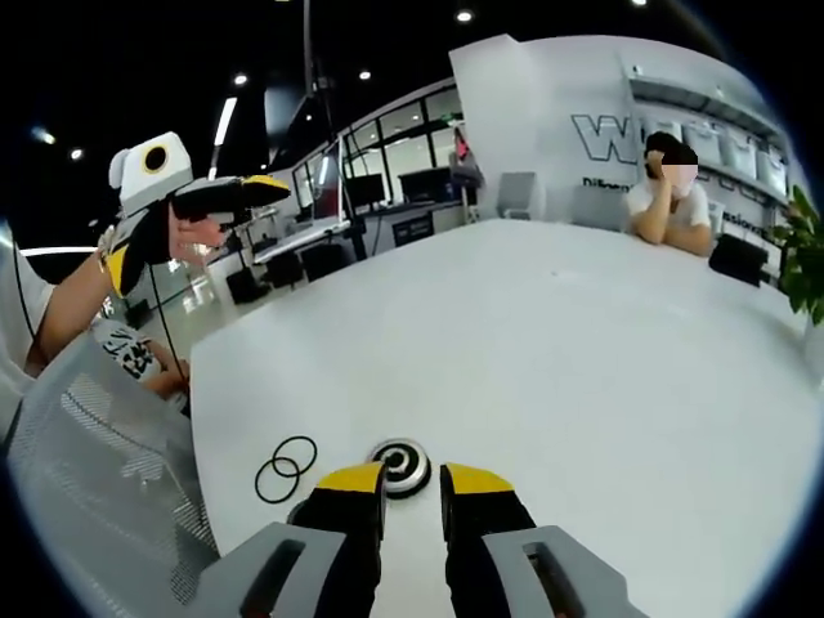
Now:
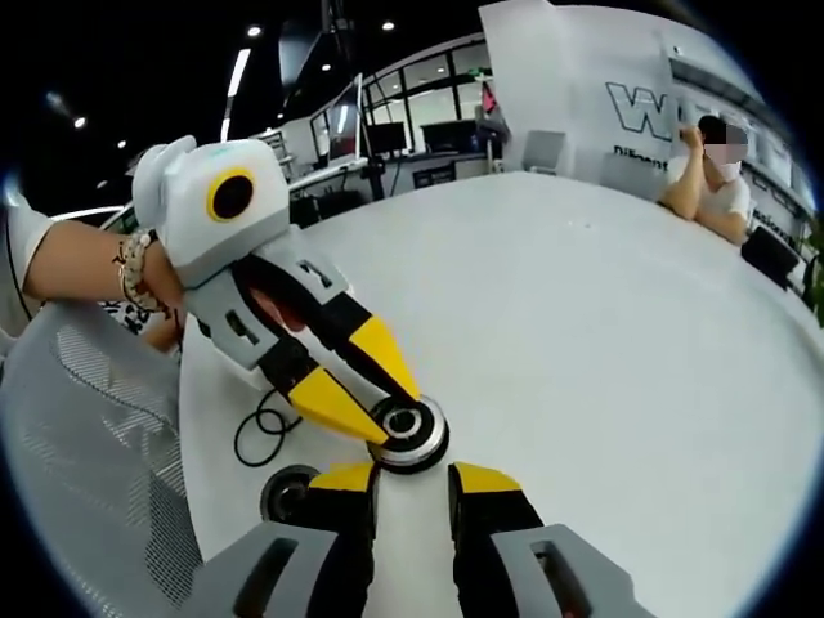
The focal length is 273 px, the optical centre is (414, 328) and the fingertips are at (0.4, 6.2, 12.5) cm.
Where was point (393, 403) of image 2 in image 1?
[386, 447]
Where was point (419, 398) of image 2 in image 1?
[406, 441]
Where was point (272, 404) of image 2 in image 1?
[285, 453]
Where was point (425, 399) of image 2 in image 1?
[411, 442]
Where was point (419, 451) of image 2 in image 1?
[408, 480]
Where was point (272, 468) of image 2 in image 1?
[290, 503]
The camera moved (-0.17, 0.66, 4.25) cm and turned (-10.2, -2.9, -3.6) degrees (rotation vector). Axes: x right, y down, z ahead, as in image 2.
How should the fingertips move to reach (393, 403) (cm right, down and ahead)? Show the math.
Match in image 1: (386, 447)
Lens distortion: too large to triangulate
Depth by eye ≈ 13.9 cm
Right of the camera = (x − centre x) × depth / focal length = (393 − 414) × 13.9 / 273 = -1.1 cm
Down from the camera = (y − centre y) × depth / focal length = (403 − 328) × 13.9 / 273 = 3.8 cm
From the fingertips = (right, down, depth) − fingertips = (-1.1, 3.8, 13.9) − (0.4, 6.2, 12.5) = (-1.5, -2.4, 1.4) cm
Would the fingertips close on that exact spot? no
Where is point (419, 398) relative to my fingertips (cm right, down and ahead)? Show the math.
Match in image 1: (406, 441)
Lens distortion: too large to triangulate
Depth by eye ≈ 13.5 cm
Right of the camera = (x − centre x) × depth / focal length = (419 − 414) × 13.5 / 273 = 0.2 cm
Down from the camera = (y − centre y) × depth / focal length = (398 − 328) × 13.5 / 273 = 3.5 cm
From the fingertips = (right, down, depth) − fingertips = (0.2, 3.5, 13.5) − (0.4, 6.2, 12.5) = (-0.2, -2.7, 1.0) cm
Would the fingertips close on that exact spot? no
